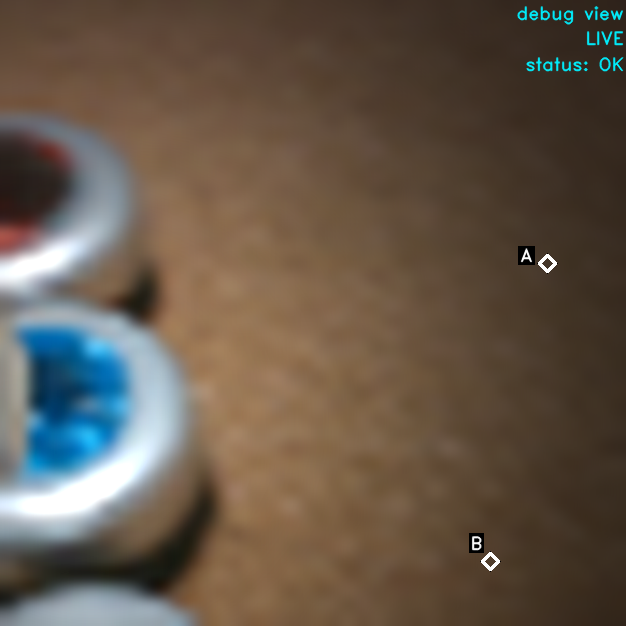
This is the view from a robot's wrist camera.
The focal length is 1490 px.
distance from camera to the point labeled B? 33.8cm
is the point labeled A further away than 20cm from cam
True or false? True
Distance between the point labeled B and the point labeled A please 9.9cm
